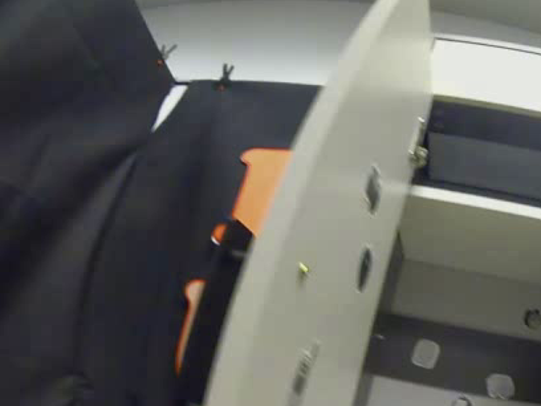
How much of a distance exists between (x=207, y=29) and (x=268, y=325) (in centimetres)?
271.0

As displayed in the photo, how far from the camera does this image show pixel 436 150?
65.1cm

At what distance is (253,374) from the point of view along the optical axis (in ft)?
0.547

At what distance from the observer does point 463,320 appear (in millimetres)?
604

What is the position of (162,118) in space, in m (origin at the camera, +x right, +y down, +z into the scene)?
(-0.362, -0.313, 1.330)

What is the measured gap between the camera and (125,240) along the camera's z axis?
102.3cm

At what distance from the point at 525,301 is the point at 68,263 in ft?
3.071

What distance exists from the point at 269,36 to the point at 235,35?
0.789 feet

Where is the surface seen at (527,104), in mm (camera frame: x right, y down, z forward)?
(323, -168, 482)

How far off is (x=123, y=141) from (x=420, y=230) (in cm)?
86.3

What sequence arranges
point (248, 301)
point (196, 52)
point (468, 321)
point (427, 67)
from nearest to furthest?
point (248, 301) → point (427, 67) → point (468, 321) → point (196, 52)

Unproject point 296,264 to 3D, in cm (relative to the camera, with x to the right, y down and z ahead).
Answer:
(1.2, 3.3, 20.2)

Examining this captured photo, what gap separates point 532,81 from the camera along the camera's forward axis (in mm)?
505

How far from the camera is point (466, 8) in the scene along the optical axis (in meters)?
1.907

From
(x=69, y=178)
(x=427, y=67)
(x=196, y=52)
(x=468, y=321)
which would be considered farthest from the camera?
(x=196, y=52)

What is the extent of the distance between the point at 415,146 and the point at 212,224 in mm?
667

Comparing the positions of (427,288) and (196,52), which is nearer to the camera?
(427,288)

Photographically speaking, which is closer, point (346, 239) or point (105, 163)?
point (346, 239)

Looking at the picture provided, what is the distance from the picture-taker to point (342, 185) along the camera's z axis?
25.7 cm

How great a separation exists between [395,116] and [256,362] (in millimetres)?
281

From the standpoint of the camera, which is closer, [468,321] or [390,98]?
[390,98]

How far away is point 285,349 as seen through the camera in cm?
19.7

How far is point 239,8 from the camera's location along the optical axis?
252.6cm
